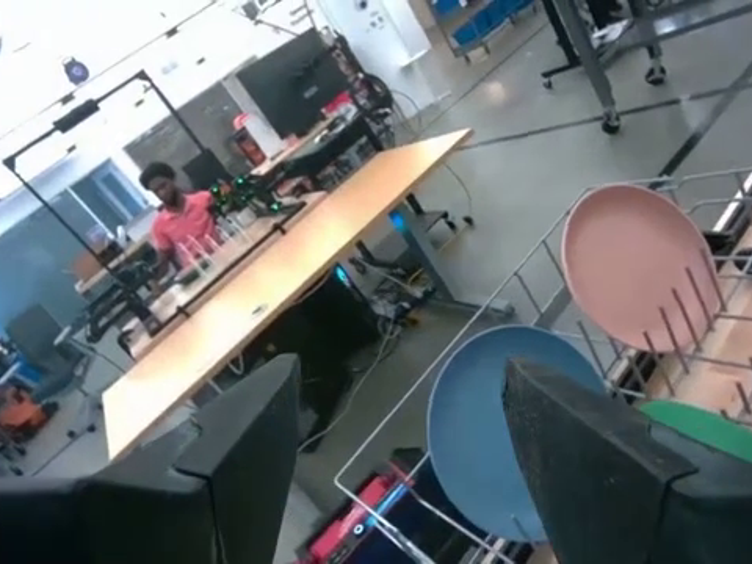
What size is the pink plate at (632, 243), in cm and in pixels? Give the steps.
True span ≈ 19.8 cm
Opposite edges: (576, 205), (704, 332)
Apparent span = √((704 - 576)² + (332 - 205)²) = 180 px
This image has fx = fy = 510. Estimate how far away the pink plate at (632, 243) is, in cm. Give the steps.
Depth = focal length × true span / apparent span = 510 × 19.8 / 180 = 56.1 cm
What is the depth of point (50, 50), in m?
3.667
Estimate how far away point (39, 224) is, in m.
4.196
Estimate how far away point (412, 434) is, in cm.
201.4
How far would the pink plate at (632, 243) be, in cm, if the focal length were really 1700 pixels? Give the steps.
Depth = focal length × true span / apparent span = 1700 × 19.8 / 180 = 187.0 cm
